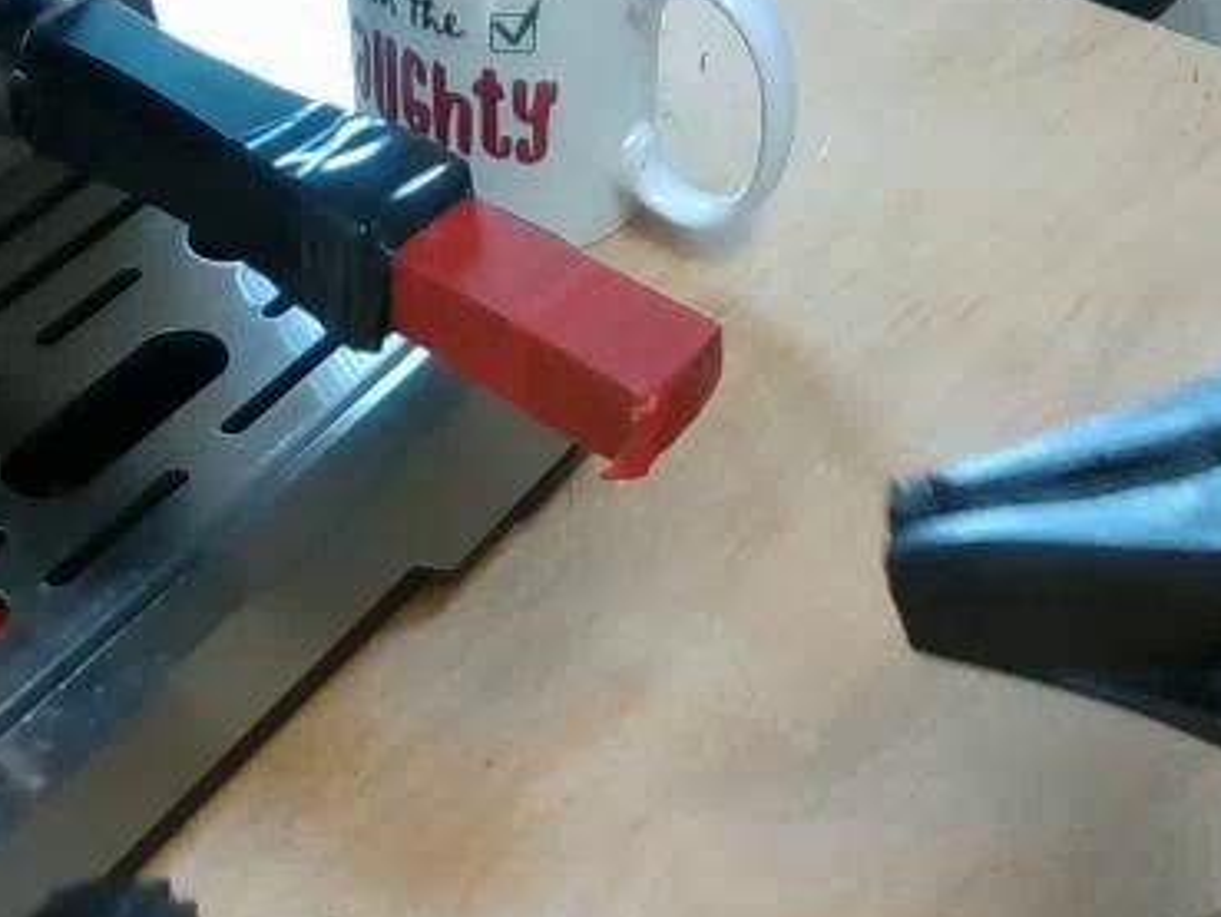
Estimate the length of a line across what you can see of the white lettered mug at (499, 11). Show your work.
True size ≈ 10.6 cm
Endpoints: (348, 15), (771, 5)
Size in the image = sqrt((771 - 348)^2 + (15 - 5)^2) = 423 px
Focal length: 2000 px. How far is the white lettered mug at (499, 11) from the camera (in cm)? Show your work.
Distance = focal length * true size / size in the image = 2000 * 10.6 / 423 = 50.1 cm
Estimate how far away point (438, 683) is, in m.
0.433
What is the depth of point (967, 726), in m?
0.439
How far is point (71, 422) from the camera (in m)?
0.400
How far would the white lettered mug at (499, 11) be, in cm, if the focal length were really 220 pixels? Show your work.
Distance = focal length * true size / size in the image = 220 * 10.6 / 423 = 5.5 cm
